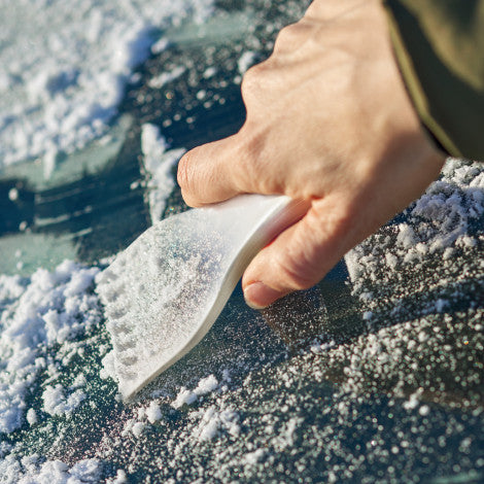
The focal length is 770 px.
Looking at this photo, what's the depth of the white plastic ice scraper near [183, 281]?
Roughly 37.6 centimeters.
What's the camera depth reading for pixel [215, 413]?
It's roughly 35.2 centimeters from the lens.
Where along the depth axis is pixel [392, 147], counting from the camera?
The depth is 31.1 centimeters.
